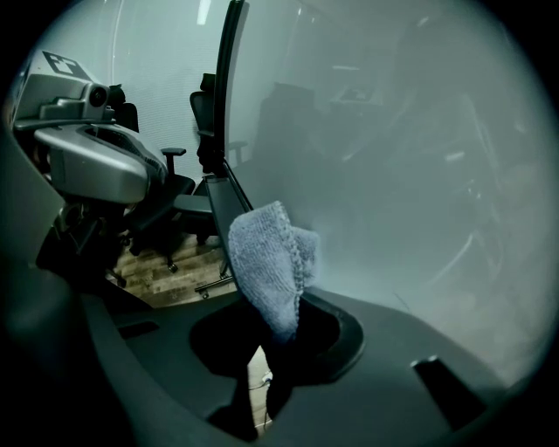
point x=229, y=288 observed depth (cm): 71.4
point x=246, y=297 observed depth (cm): 7.6
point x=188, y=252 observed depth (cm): 78.6
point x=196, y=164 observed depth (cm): 110.9
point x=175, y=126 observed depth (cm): 77.8
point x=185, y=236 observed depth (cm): 85.1
